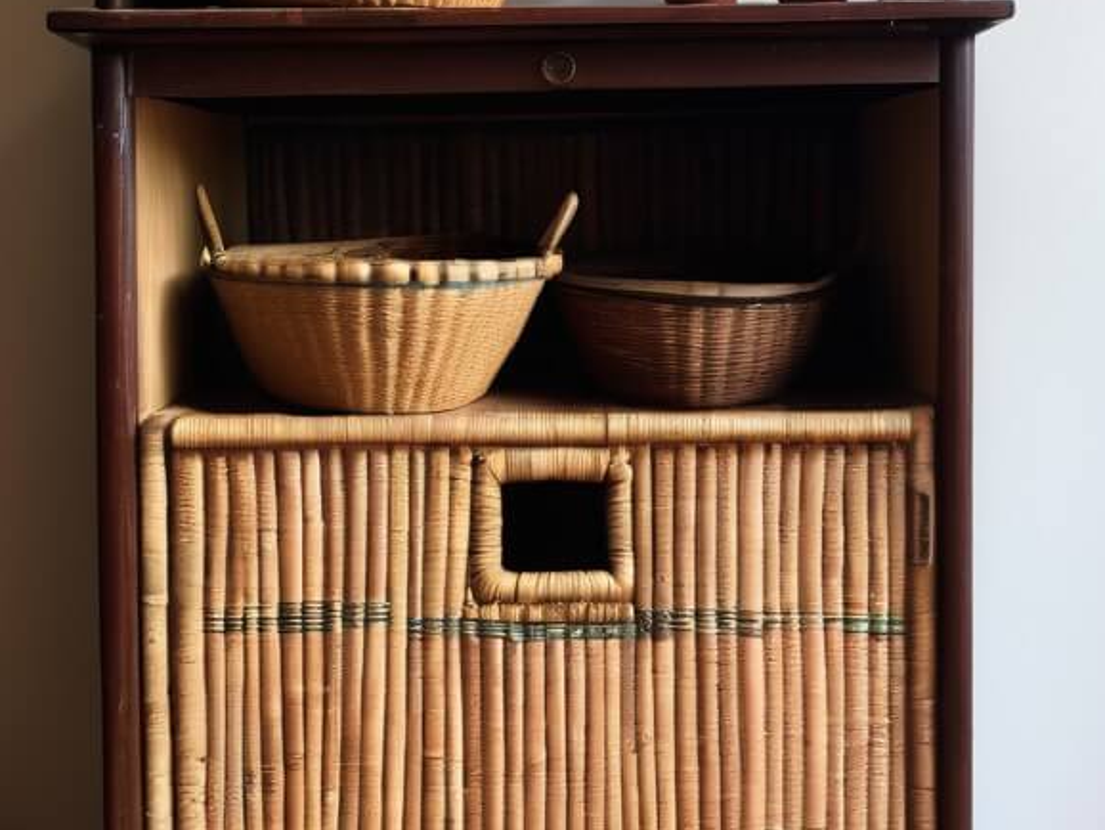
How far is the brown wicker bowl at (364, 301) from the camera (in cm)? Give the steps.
Endpoints: (201, 262), (562, 267)
Physical span ≈ 34.4 cm
Span in pixels = √((562 − 201)² + (267 − 262)²) = 361 px
Focal length ≈ 2060 px
Depth = focal length × physical span ÷ span in pixels = 2060 × 34.4 ÷ 361 = 196.3 cm
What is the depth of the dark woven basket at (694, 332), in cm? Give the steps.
Endpoints: (557, 300), (826, 309)
Physical span ≈ 26.5 cm
Span in pixels = √((826 − 557)² + (309 − 300)²) = 269 px
Depth = focal length × physical span ÷ span in pixels = 2060 × 26.5 ÷ 269 = 202.9 cm
